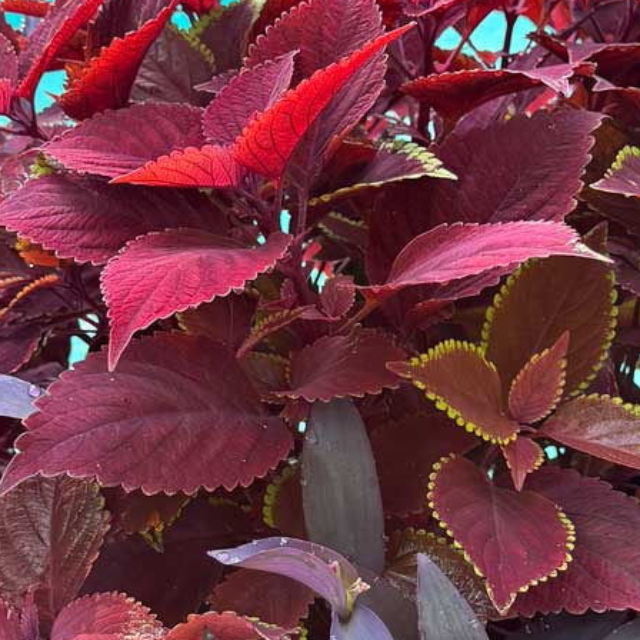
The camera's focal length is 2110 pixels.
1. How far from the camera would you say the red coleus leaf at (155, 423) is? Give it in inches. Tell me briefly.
About 31 inches.
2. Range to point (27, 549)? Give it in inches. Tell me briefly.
About 31 inches.
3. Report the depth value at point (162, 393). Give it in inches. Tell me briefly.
Approximately 31 inches.
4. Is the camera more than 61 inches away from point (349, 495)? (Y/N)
N
